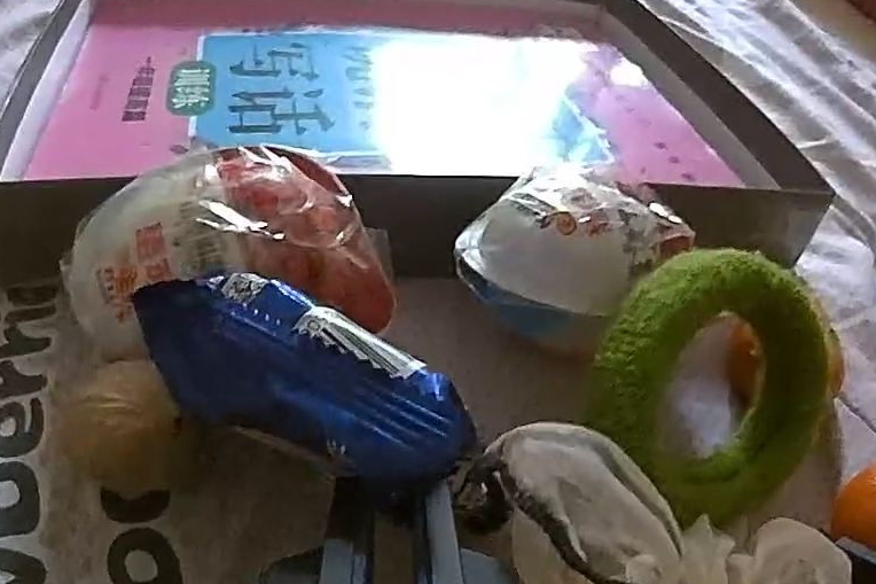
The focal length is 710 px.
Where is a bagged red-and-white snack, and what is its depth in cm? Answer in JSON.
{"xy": [259, 209], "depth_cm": 15.5}
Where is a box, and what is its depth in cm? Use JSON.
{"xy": [431, 79], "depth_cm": 30.8}
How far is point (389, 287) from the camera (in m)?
0.17
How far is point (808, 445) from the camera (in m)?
0.17
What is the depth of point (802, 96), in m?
0.40
